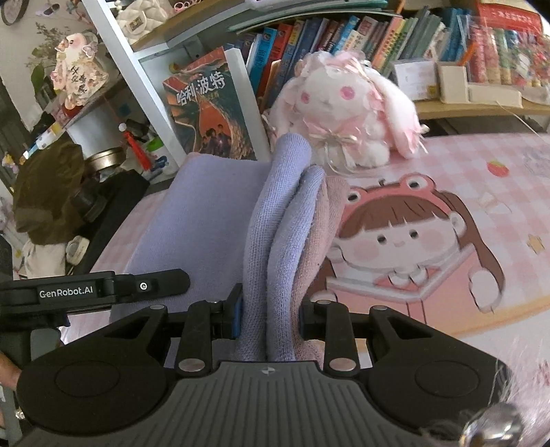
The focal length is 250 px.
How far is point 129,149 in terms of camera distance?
682 mm

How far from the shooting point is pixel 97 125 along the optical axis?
68.5 centimetres

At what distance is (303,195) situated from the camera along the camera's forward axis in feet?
0.406

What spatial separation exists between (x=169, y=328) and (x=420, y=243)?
0.245 meters

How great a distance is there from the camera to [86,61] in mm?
363

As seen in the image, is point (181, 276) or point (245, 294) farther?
point (181, 276)

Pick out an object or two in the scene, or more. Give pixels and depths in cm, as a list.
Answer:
- upright book (210, 113): 39.9 cm
- pink plush rabbit (347, 110): 29.7 cm

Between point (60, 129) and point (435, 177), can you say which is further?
point (60, 129)

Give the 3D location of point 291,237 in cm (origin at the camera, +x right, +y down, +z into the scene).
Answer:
(1.1, 0.4, 11.2)

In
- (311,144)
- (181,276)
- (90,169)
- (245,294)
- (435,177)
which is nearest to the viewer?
(245,294)

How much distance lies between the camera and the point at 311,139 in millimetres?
354

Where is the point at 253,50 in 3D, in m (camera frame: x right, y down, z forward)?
(-0.024, -0.332, 0.393)

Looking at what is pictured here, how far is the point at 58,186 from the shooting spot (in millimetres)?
484

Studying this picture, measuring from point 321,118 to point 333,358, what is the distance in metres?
0.328

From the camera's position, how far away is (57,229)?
475 millimetres

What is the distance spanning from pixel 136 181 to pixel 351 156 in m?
0.545

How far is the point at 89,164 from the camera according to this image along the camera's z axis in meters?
0.578

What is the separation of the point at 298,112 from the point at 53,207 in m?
0.596
